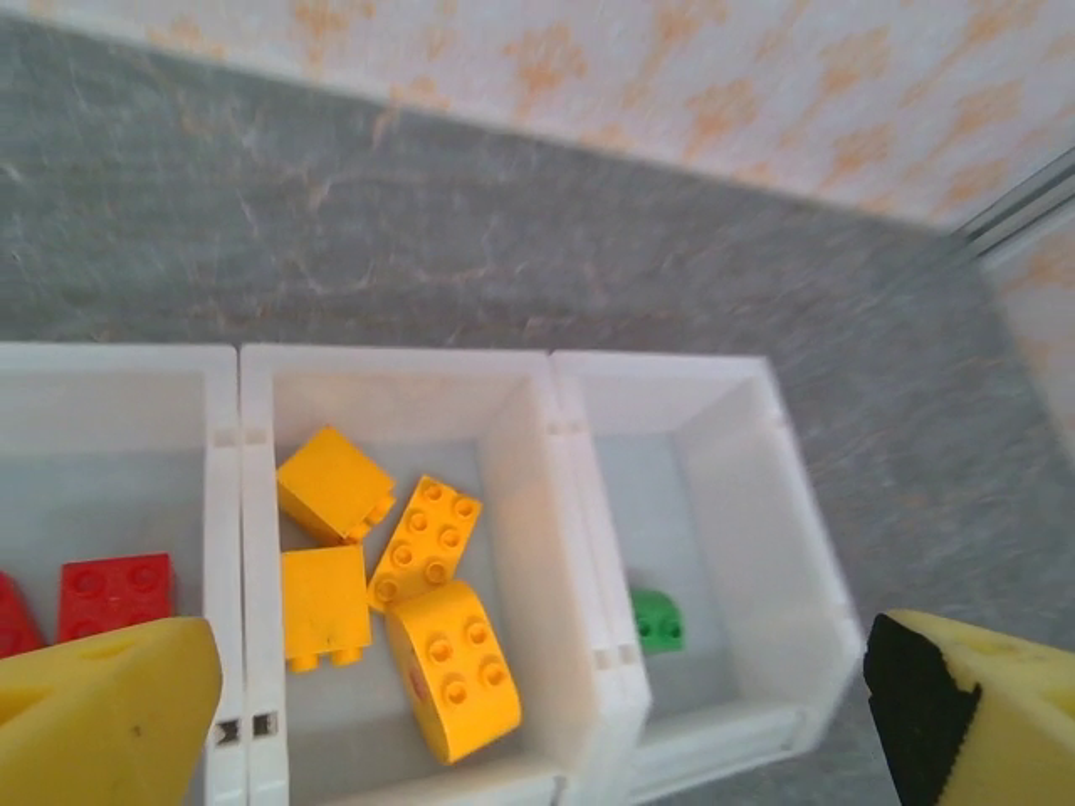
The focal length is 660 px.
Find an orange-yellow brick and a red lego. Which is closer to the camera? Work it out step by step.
Orange-yellow brick: at (445, 650), depth ≈ 24.9 cm
Red lego: at (106, 595), depth ≈ 21.8 cm
Compare the depths: 21.8 < 24.9
Answer: red lego
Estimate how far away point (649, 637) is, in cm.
29.3
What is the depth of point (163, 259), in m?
0.316
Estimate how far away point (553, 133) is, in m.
0.474
